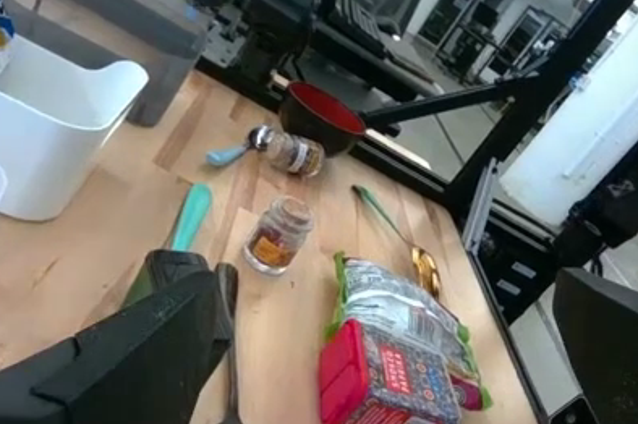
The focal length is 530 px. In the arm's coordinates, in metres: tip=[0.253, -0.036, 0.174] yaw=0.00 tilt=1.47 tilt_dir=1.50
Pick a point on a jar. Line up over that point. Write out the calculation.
Jar: at (272, 248)
Spot straight below the gripper: below the picture
Offset right in the picture ≈ 0.030 m
Offset up in the picture ≈ 0.270 m
Picture right, in the arm's axes = (cos(yaw), sin(yaw)) = (cos(0.00), sin(0.00)) = (1.000, 0.000)
Picture up, in the arm's axes = (-sin(yaw), cos(yaw)) = (0.000, 1.000)
Move = offset right × picture right + offset up × picture up = 0.030 × (1.000, 0.000) + 0.270 × (0.000, 1.000) = (0.030, 0.270) m
New position = tip + move = (0.253, -0.036) + (0.030, 0.270) = (0.283, 0.234) m
Length of the move = √(0.030² + 0.270²) = 0.272 m
Already lined up (within 0.02 m)? 0.272 ≥ 0.02, so no
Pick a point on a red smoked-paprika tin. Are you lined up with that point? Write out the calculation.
Red smoked-paprika tin: at (391, 407)
Spot straight below the gripper: below the picture
Offset right in the picture ≈ 0.120 m
Offset up in the picture ≈ 0.139 m
Picture right, in the arm's axes = (cos(yaw), sin(yaw)) = (cos(0.00), sin(0.00)) = (1.000, 0.000)
Picture up, in the arm's axes = (-sin(yaw), cos(yaw)) = (0.000, 1.000)
Move = offset right × picture right + offset up × picture up = 0.120 × (1.000, 0.000) + 0.139 × (0.000, 1.000) = (0.120, 0.139) m
New position = tip + move = (0.253, -0.036) + (0.120, 0.139) = (0.373, 0.103) m
Length of the move = √(0.120² + 0.139²) = 0.184 m
Lined up (within 0.02 m)? 0.184 ≥ 0.02, so no
